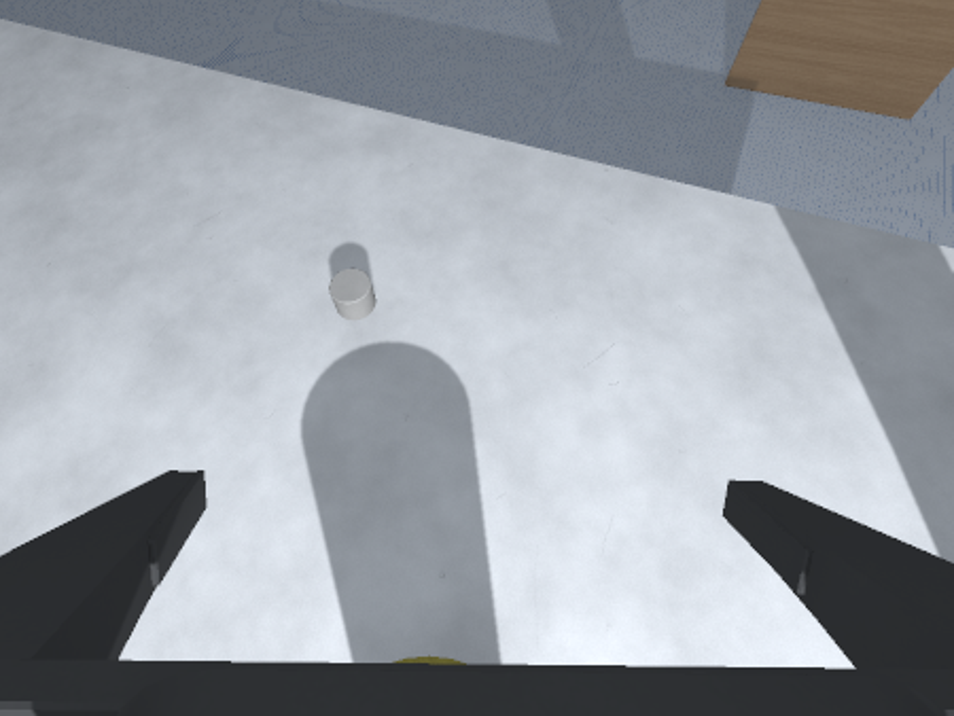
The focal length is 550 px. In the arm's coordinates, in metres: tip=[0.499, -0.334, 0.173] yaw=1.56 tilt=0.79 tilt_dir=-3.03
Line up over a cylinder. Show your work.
Cylinder: pixel (352, 293)
Where the gripper would land if lowered vertically: (471, 585)
Error right in the picture ≈ -0.070 m
Error up in the picture ≈ 0.171 m
Picture right, in the arm's axes = (cos(yaw), sin(yaw)) = (cos(1.56), sin(1.56)) = (0.011, 1.000)
Picture up, in the arm's axes = (-sin(yaw), cos(yaw)) = (-1.000, 0.011)
Move = error right × picture right + error up × picture up = -0.070 × (0.011, 1.000) + 0.171 × (-1.000, 0.011) = (-0.172, -0.068) m
Target = tip + move = (0.499, -0.334) + (-0.172, -0.068) = (0.327, -0.402) m
Distance to move = √((-0.172)² + (-0.068)²) = 0.185 m
Lined up already (within 0.02 m)? 0.185 ≥ 0.02, so no
